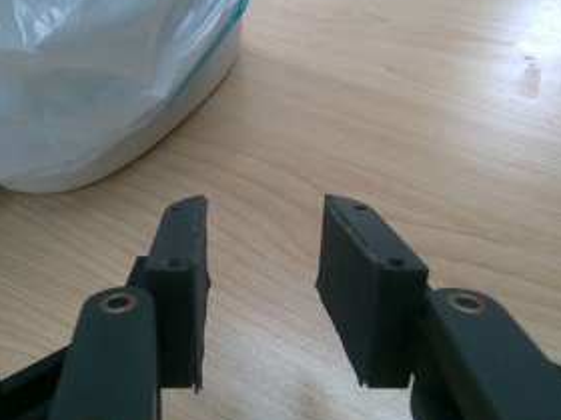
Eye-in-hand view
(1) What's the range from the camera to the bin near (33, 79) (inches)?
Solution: 4.7 inches
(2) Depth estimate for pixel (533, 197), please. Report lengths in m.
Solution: 0.191 meters
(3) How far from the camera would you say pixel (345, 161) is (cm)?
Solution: 20.5 centimeters
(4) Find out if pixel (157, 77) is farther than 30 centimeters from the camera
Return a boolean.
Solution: false
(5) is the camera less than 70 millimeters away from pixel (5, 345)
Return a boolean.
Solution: false
